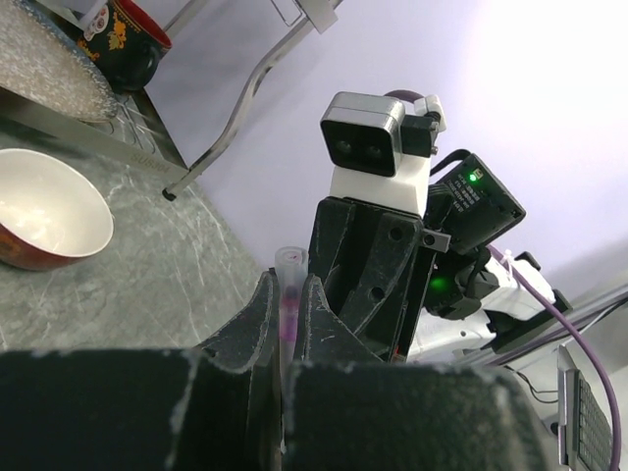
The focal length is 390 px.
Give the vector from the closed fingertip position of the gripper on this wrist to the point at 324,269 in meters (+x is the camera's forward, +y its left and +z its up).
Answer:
(0.058, -0.012, 0.001)

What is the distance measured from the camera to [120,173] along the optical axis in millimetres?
551

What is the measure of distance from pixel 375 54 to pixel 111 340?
0.609 meters

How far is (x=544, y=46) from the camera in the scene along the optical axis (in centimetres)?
64.3

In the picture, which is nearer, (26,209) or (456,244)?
(456,244)

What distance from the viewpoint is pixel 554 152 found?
0.677 metres

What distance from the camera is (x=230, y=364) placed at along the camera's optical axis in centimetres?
6.8

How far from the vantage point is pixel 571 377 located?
57.8 centimetres

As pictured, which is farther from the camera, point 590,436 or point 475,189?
point 590,436

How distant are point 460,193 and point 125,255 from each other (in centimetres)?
39.3

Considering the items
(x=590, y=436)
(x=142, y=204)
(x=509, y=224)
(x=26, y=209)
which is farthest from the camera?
(x=590, y=436)

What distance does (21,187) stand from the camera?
1.181ft

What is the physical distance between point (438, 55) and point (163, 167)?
50.0 cm

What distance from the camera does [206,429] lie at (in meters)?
0.042

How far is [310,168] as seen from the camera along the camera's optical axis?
0.743 metres

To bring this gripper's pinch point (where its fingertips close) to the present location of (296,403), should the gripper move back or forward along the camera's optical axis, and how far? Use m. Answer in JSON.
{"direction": "back", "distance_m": 0.118}

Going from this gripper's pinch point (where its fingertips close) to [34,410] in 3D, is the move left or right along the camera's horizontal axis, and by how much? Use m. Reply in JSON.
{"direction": "left", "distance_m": 0.017}

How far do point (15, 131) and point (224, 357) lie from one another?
1.655 feet

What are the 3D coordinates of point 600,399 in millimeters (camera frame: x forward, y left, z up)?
(822, -622, -350)

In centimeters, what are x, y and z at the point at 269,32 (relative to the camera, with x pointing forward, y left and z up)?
(70.1, 7.9, 37.7)

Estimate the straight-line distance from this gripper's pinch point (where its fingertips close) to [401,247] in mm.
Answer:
71

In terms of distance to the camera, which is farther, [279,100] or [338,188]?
[279,100]

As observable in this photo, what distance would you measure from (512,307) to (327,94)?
1.571ft

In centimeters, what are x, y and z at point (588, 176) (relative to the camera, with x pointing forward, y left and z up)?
(67.9, -49.3, 11.1)

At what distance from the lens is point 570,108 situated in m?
0.658

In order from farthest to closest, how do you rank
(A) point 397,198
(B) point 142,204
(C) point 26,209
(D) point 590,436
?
1. (D) point 590,436
2. (B) point 142,204
3. (C) point 26,209
4. (A) point 397,198

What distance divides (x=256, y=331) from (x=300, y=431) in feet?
0.201
